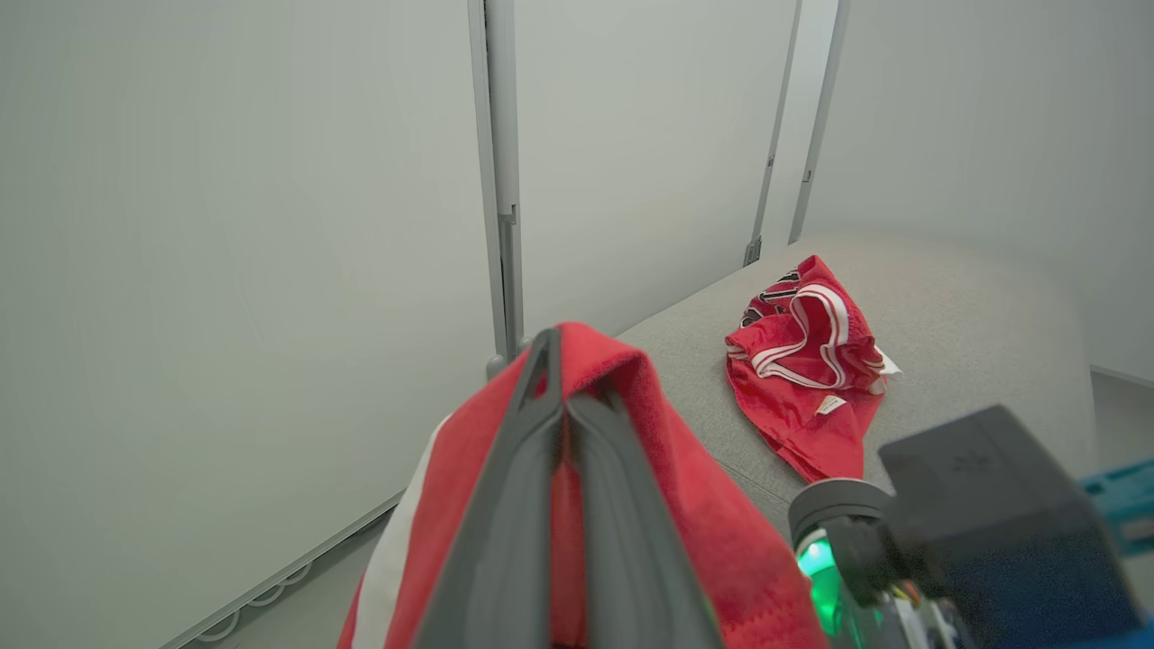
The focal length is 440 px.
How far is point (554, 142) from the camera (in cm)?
74.2
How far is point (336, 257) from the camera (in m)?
0.53
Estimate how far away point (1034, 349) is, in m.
0.57
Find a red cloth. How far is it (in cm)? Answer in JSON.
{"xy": [807, 361], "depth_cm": 46.8}
